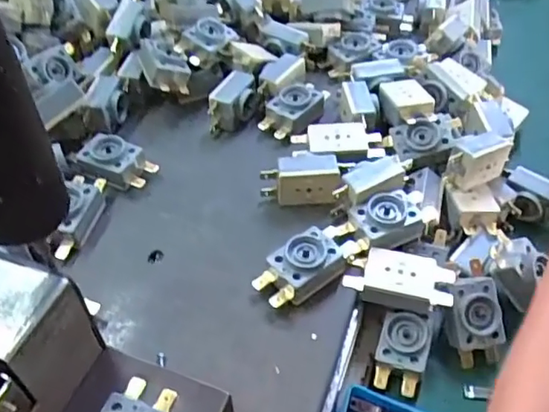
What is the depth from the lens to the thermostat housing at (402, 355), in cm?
31.7
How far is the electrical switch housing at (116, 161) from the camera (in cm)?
37.5
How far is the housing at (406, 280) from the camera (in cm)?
31.8
